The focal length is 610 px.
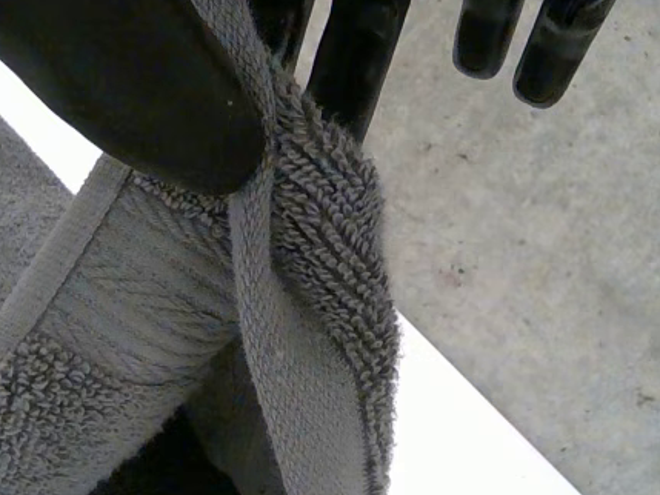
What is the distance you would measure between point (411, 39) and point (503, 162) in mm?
168

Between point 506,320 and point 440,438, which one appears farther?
point 506,320

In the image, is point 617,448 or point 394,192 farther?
point 394,192

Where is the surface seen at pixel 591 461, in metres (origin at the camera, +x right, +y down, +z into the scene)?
(0.245, 0.201, 0.582)

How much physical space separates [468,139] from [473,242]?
0.106 meters

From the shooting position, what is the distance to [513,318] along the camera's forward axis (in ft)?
2.004

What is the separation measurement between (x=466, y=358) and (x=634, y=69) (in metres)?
0.317

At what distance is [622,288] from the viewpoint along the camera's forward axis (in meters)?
0.568

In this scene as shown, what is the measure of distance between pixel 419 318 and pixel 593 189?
0.700ft

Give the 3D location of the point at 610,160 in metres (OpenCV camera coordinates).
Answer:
(0.259, -0.081, 0.571)

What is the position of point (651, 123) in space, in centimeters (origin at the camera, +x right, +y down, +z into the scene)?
(29.0, -11.2, 55.5)

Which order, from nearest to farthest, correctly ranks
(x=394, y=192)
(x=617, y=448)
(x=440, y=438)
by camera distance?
(x=440, y=438) → (x=617, y=448) → (x=394, y=192)

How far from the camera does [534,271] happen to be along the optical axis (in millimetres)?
601

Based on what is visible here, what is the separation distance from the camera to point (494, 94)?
615mm

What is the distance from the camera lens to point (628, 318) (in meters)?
0.567

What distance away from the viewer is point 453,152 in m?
0.634

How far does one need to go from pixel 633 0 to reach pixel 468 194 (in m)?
0.230

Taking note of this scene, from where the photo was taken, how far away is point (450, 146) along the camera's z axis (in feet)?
2.084

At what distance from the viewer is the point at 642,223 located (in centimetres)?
56.1

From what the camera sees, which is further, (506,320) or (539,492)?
(506,320)

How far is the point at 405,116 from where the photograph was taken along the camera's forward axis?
0.656 meters

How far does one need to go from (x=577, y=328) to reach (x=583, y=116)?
201mm

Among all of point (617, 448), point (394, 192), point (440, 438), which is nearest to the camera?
point (440, 438)
